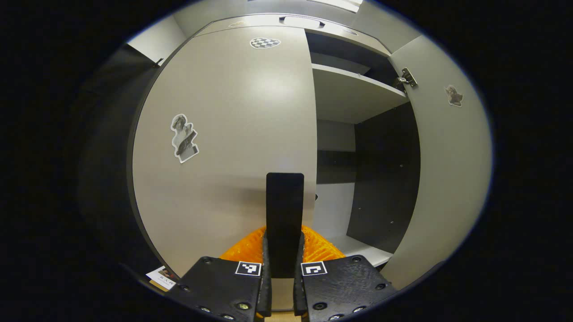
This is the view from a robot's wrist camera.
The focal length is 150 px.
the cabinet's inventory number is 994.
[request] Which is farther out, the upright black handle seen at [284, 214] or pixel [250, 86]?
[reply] That's pixel [250, 86].
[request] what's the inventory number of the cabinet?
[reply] the cabinet's inventory number is 994.
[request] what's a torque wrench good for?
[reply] it tightens bolts to a set amount of torque so they're not too loose or too tight.
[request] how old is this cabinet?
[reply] can't tell from the photo
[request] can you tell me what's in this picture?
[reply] a fisheye view of a pale cabinet with one side open showing mostly empty shelves, stickers on the doors, and a black gripper at an upright black piece in front.
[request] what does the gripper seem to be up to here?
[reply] it looks like it's opening or closing a cabinet door.
